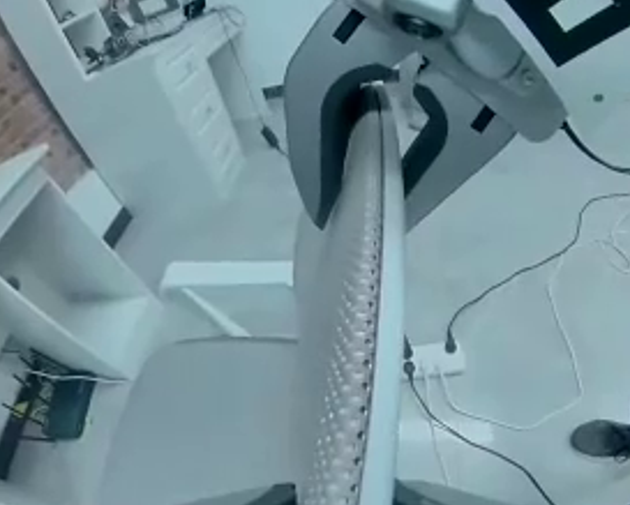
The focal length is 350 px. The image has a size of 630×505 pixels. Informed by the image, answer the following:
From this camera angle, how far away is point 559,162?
1.398 meters

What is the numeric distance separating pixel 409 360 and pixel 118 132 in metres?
1.482

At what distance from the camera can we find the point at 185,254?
1.464 m

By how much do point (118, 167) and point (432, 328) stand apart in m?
1.545

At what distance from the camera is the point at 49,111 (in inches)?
53.48

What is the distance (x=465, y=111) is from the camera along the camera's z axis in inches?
5.50

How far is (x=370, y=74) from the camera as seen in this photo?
0.466 feet

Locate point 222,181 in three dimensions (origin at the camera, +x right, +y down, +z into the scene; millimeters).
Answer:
(-440, -349, 1664)

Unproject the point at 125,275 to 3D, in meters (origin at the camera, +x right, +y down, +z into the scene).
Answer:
(-0.656, 0.064, 1.134)

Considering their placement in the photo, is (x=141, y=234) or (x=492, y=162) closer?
(x=492, y=162)

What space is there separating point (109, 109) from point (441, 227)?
4.642 ft

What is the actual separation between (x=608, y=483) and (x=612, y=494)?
3.2 cm

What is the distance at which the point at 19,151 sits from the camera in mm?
1225

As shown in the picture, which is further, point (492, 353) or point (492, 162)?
point (492, 162)

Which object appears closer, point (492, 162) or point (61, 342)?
point (61, 342)

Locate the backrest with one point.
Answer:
(340, 330)

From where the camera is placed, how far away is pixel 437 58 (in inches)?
4.98

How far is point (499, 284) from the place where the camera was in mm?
1031
